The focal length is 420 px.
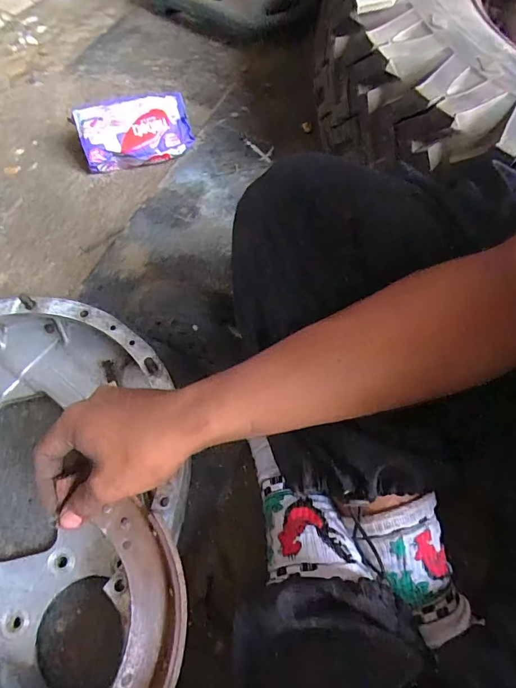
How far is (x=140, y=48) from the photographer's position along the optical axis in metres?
0.740

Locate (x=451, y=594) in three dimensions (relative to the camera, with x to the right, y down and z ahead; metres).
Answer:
(0.164, 0.212, 0.359)

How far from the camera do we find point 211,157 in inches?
25.78

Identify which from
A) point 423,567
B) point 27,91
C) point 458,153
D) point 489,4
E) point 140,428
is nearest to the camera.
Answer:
point 140,428

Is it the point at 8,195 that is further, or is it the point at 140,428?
the point at 8,195

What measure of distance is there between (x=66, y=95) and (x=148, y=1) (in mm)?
231

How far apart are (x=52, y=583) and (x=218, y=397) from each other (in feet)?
0.927

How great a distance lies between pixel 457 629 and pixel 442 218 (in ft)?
1.125

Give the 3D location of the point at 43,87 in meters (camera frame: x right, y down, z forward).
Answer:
(-0.360, -0.431, 0.713)

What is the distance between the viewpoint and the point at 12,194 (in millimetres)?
598

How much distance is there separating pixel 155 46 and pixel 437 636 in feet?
2.954

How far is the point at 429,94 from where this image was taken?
0.419 m

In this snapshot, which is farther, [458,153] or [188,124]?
[188,124]

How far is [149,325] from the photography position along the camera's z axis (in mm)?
417

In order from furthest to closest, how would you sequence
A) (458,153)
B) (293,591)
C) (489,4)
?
(489,4) → (458,153) → (293,591)

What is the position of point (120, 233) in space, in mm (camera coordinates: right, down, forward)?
(-190, -152, 585)

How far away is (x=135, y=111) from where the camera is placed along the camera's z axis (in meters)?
0.607

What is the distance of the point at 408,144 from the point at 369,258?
16.3 cm

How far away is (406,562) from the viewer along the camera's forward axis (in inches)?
13.89

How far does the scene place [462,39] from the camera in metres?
0.442

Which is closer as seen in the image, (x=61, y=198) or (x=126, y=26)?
(x=61, y=198)

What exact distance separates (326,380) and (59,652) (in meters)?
0.353

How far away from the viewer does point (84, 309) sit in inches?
18.14
